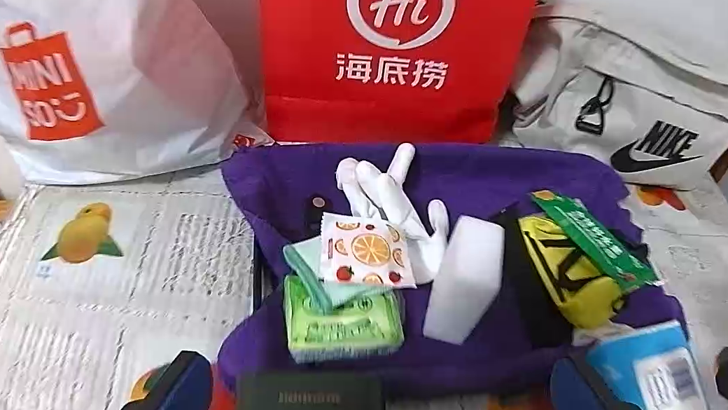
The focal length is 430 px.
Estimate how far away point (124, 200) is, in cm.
33.9
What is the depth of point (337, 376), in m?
0.22
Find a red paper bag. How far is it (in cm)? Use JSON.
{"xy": [397, 9], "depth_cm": 31.0}
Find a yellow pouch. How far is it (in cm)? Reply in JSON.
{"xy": [572, 282], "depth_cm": 31.0}
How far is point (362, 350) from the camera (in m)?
0.27
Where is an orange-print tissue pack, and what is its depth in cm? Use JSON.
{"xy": [365, 251], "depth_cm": 29.2}
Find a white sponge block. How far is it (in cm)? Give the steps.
Location: (463, 282)
Opposite edges: (438, 273), (498, 292)
Size in pixels = sqrt((498 - 438)^2 + (292 - 273)^2) = 63 px
Physical size: about 3.8 cm
Distance = focal length * physical size / size in pixels = 430 * 3.8 / 63 = 25.9 cm
